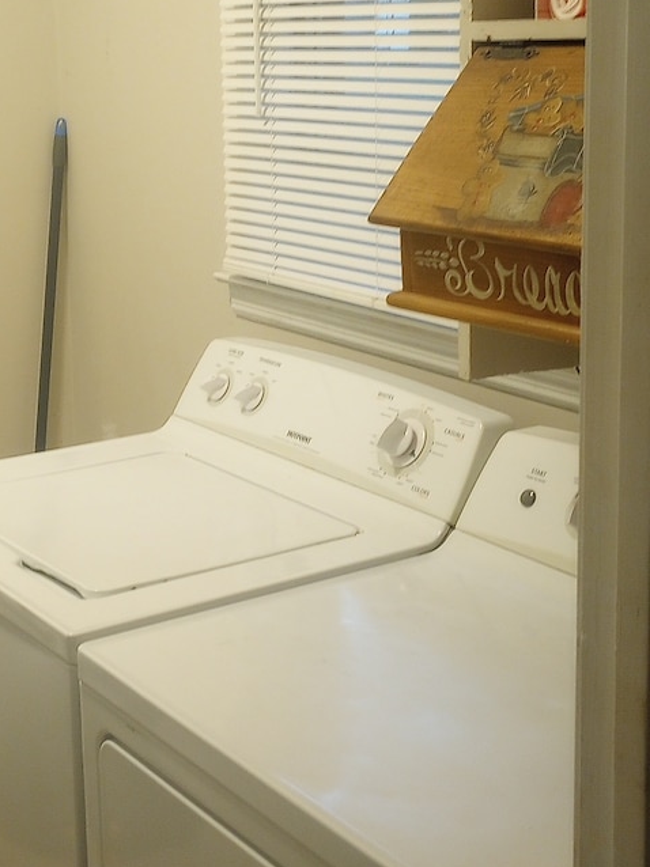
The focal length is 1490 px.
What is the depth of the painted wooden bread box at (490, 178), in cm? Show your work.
Endpoints: (486, 46), (486, 328)
Real size ≈ 27.6 cm
Size in pixels = 328 - 46 = 282 px
Depth = focal length × real size / size in pixels = 1490 × 27.6 / 282 = 145.8 cm
